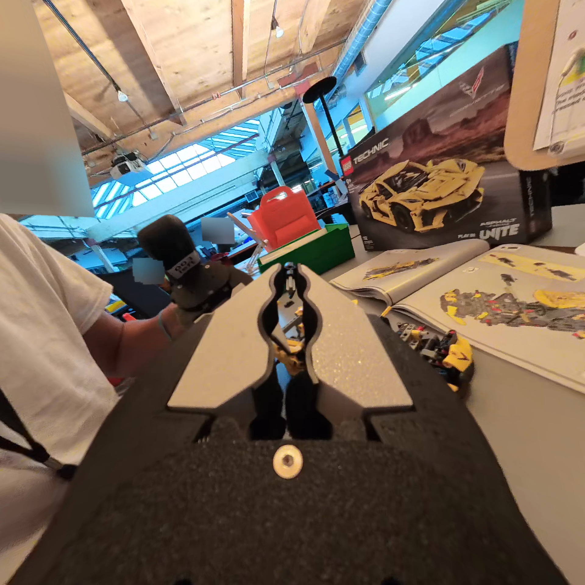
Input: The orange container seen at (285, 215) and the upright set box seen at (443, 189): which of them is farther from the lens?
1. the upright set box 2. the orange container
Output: 2.
